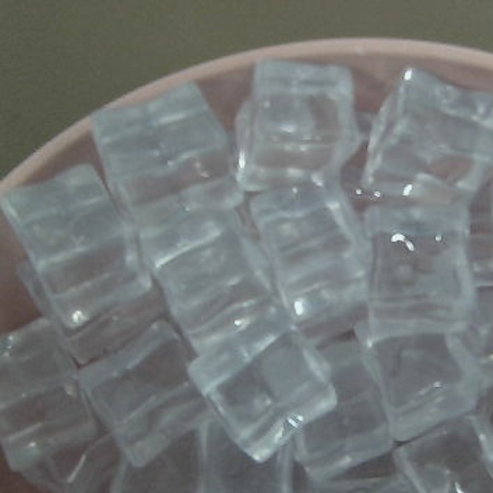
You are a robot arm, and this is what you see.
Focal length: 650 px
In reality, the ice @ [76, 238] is 2.1 cm wide.
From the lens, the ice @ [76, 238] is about 14.0 cm away.
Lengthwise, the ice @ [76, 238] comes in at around 3.1 cm.
